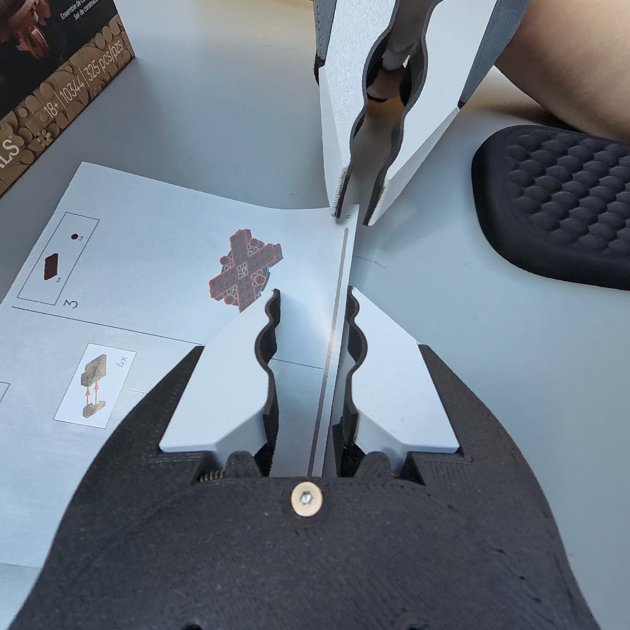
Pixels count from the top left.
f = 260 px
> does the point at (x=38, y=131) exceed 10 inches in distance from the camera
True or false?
false
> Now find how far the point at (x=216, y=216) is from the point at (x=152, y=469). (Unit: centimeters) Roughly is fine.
Around 15 centimeters, point to point.
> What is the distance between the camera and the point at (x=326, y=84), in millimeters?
123 millimeters or so.
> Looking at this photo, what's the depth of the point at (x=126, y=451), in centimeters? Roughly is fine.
I'd say 6 centimeters.
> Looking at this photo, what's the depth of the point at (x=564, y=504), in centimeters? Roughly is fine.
Depth: 14 centimeters.
